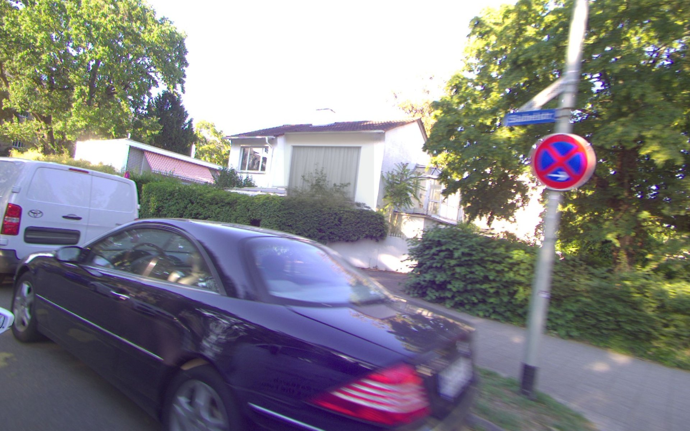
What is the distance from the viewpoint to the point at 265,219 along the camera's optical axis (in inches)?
528

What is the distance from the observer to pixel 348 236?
566 inches

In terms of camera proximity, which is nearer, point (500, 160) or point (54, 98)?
point (500, 160)

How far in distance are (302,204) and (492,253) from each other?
7.22 meters

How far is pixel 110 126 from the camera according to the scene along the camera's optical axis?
36.1 meters

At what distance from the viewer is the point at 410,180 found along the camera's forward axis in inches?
698

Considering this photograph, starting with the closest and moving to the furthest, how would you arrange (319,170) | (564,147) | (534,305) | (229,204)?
1. (564,147)
2. (534,305)
3. (229,204)
4. (319,170)

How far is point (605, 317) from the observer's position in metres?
7.04

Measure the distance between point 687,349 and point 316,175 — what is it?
1606 cm

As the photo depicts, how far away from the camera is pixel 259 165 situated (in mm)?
23824

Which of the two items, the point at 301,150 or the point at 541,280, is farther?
the point at 301,150

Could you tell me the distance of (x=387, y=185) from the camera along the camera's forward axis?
17.5 metres

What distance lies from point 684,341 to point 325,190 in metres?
15.2

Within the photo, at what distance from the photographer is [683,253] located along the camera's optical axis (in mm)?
7250

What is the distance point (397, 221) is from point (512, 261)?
10.9 metres

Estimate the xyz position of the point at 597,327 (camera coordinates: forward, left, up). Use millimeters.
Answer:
(7173, -5073, -1997)

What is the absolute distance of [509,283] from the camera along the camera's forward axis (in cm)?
827

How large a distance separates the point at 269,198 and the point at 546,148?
1093 cm

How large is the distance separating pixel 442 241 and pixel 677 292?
4568 mm

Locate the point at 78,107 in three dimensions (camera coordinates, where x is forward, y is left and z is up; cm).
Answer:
(3363, 2538, 1075)

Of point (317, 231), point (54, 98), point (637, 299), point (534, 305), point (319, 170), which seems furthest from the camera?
point (54, 98)

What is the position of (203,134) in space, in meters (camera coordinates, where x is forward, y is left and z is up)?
(61.97, 25.04, 15.29)

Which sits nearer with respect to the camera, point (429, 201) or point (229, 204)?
point (229, 204)
